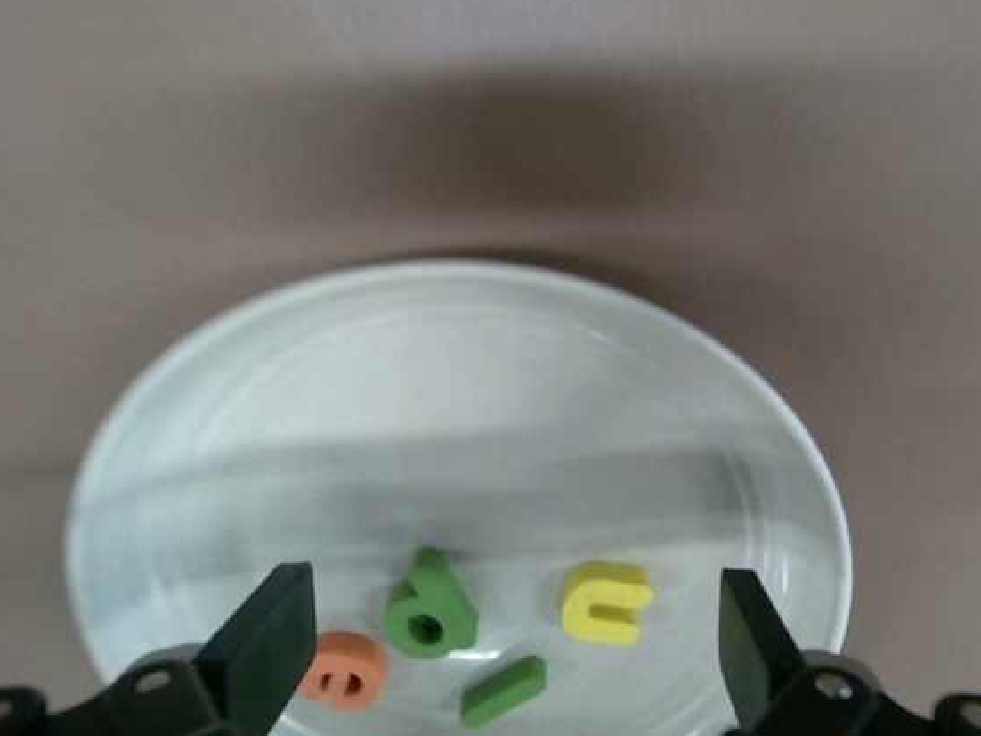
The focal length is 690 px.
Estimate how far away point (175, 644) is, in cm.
19.2
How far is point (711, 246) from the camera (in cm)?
16.7
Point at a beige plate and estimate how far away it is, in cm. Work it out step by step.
Pixel: (440, 364)
Edges: (70, 508), (843, 508)
Size in pixels = 843 − 70 = 773 px
Actual size ≈ 18.4 cm
Distance = focal length × actual size ÷ size in pixels = 690 × 18.4 ÷ 773 = 16.4 cm
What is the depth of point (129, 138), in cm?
15.6
